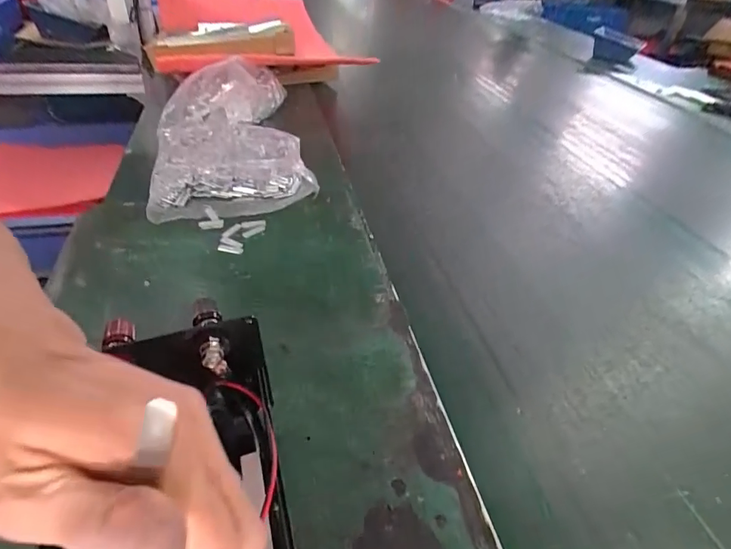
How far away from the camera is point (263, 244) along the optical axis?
1.473ft

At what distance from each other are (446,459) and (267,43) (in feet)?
1.773

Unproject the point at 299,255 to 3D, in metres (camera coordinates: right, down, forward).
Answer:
(-0.066, -0.019, 0.442)

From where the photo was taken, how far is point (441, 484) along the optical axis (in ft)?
0.895

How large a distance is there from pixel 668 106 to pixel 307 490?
124.2cm

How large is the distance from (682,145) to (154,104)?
1.338 meters

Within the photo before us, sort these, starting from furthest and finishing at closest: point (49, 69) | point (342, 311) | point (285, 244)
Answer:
1. point (49, 69)
2. point (285, 244)
3. point (342, 311)

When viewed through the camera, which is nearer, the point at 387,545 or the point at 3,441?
the point at 3,441

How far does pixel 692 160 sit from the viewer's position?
1.278m

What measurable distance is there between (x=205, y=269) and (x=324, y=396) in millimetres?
176

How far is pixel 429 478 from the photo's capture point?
276 millimetres

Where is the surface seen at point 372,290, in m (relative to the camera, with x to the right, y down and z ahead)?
(0.006, 0.014, 0.406)

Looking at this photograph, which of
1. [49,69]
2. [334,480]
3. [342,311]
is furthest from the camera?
[49,69]

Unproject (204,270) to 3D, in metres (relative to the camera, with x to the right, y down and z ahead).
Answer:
(-0.148, -0.004, 0.409)

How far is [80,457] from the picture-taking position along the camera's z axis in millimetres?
127

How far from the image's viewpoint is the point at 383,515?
0.848 ft

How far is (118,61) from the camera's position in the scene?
0.794 meters

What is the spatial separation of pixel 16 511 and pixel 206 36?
0.731m

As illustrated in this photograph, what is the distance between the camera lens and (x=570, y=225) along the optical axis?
560mm

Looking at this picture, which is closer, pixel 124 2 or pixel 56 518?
pixel 56 518

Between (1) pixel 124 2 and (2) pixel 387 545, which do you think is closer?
(2) pixel 387 545

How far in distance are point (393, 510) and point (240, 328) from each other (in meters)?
0.139

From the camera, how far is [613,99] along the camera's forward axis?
1104 mm
